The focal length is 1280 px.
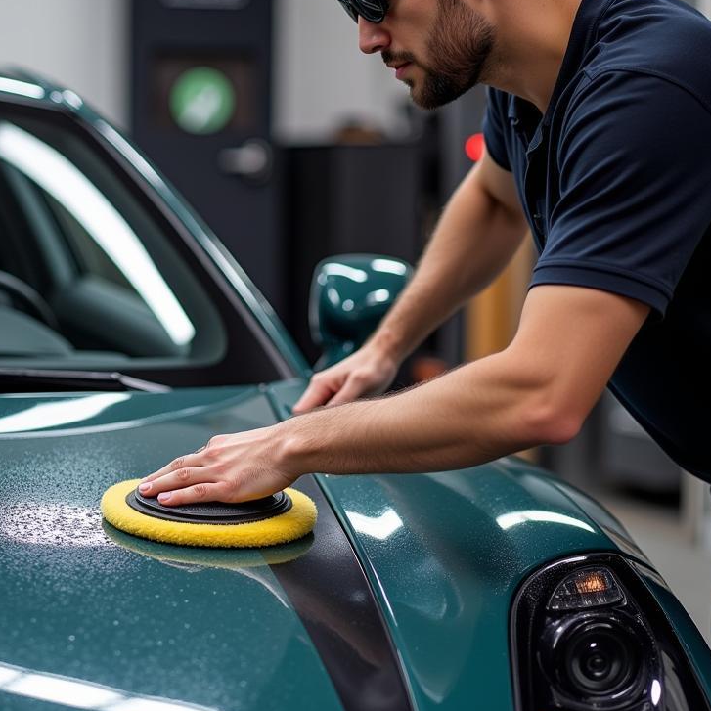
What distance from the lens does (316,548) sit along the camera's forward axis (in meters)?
1.29

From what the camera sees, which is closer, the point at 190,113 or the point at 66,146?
the point at 66,146

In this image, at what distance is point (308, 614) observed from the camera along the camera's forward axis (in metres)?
1.15

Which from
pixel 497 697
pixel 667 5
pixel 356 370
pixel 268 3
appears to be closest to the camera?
pixel 497 697

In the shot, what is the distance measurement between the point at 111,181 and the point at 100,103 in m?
5.91

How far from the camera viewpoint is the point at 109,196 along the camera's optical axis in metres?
2.10

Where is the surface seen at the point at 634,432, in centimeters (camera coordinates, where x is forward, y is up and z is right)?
(504, -30, 109)

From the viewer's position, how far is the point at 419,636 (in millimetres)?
1154

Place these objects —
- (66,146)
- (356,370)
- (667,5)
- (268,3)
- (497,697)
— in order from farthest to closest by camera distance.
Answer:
1. (268,3)
2. (66,146)
3. (356,370)
4. (667,5)
5. (497,697)

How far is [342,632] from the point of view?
114 cm

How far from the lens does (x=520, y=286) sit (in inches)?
214

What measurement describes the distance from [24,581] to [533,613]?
0.48m

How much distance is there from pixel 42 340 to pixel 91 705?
41.7 inches

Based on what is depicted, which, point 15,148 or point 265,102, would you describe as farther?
point 265,102

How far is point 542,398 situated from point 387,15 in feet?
1.65

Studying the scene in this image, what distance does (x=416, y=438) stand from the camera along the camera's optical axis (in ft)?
4.14

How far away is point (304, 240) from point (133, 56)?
148cm

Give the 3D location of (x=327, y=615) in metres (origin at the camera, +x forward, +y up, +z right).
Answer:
(1.16, -0.24, -0.03)

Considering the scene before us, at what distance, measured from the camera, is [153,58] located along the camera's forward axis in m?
7.55

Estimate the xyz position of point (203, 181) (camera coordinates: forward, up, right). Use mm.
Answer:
(7644, 1044, -909)

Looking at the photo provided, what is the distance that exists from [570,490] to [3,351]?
864 millimetres

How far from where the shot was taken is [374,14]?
1.45m

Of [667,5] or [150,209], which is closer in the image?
[667,5]
